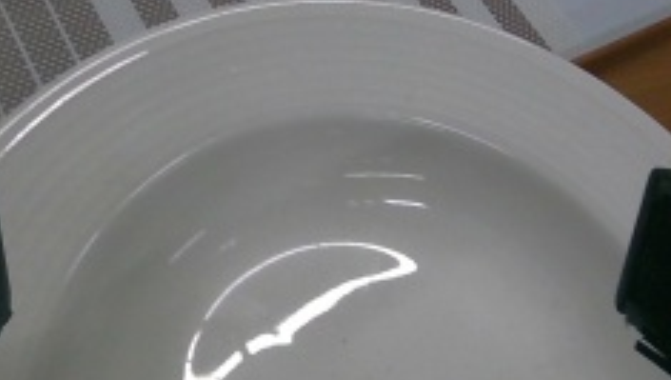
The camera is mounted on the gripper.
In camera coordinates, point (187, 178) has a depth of 142 mm.
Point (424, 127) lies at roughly 165 mm from the camera.
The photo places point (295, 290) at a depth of 154 mm.
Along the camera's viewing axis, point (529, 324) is 168 mm out.
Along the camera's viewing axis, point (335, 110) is 158 mm out.
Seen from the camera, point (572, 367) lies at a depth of 164 mm.
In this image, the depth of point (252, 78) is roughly 150 mm.
